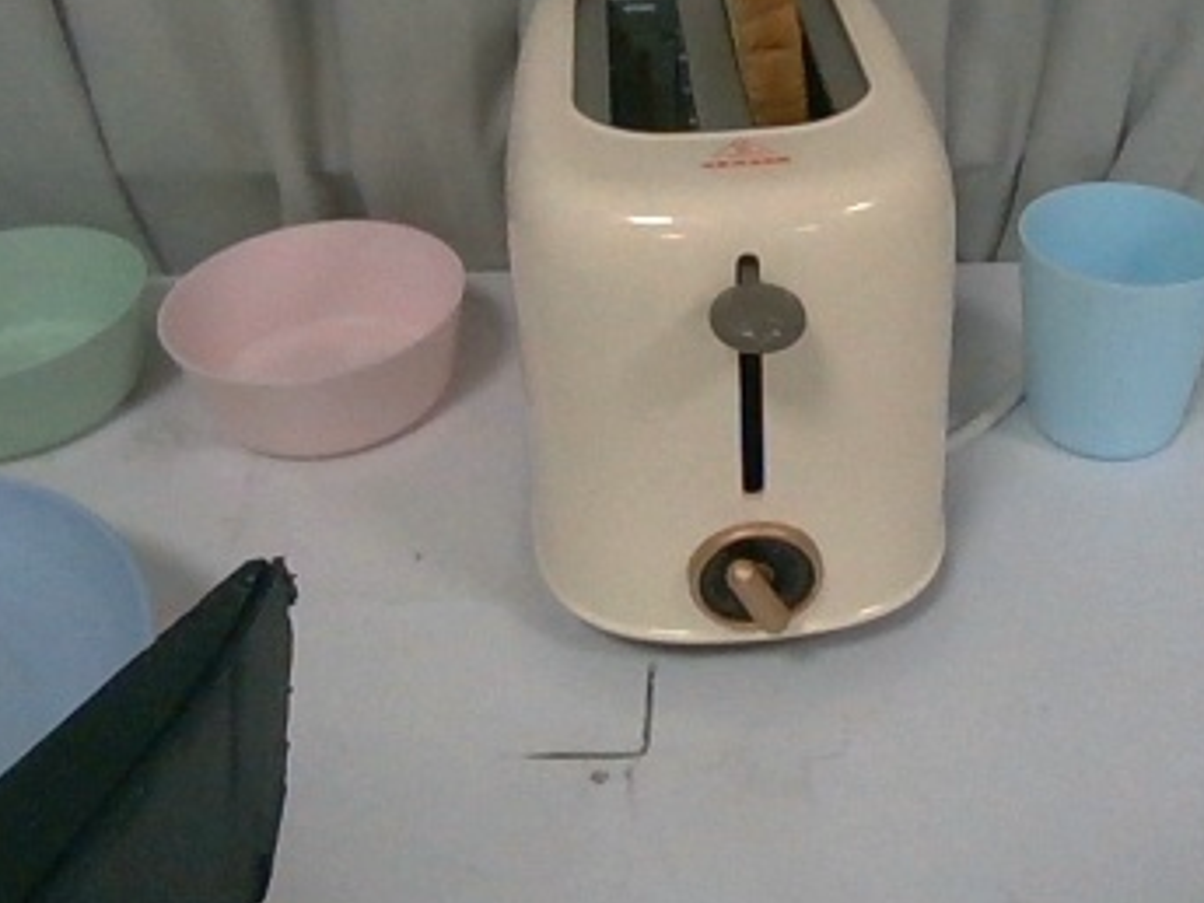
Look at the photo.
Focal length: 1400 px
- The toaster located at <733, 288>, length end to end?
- It comes to about 0.183 m.
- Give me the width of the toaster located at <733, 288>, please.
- About 0.120 m across.
